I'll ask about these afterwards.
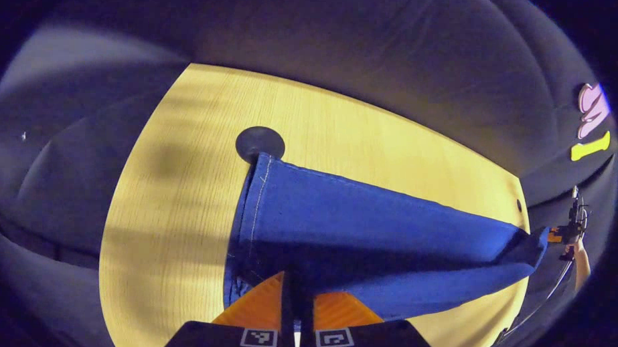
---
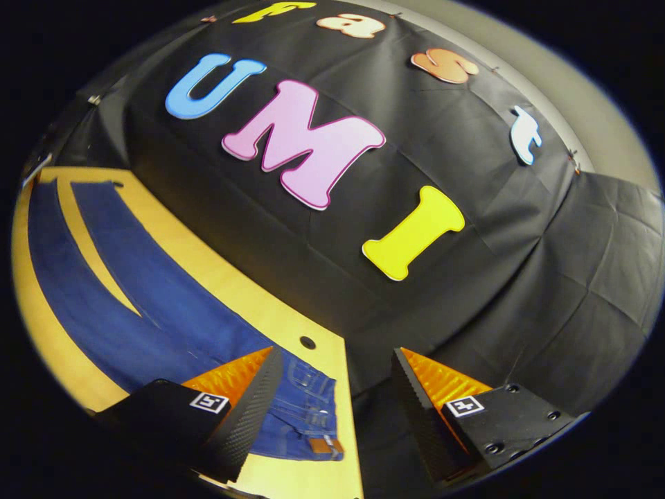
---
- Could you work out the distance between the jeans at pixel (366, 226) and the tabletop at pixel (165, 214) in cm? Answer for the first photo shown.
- 20.1cm.
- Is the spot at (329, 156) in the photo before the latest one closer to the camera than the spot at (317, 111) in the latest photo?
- Yes.
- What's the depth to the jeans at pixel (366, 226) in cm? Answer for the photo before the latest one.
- 21.7cm.
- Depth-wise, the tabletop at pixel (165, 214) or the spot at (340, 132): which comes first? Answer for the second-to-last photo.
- The tabletop at pixel (165, 214).
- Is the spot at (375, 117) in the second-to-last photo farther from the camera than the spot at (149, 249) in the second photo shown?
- No.
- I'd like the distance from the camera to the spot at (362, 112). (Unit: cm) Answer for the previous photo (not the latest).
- 30.1cm.
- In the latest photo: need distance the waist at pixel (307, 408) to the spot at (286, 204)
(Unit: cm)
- 55.0cm.
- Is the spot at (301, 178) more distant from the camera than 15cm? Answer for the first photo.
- Yes.
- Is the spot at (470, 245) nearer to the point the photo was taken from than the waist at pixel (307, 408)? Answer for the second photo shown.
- No.
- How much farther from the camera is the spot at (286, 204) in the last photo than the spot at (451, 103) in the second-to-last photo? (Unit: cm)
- 31.0cm.
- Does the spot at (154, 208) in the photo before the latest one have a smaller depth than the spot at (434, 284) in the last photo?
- Yes.
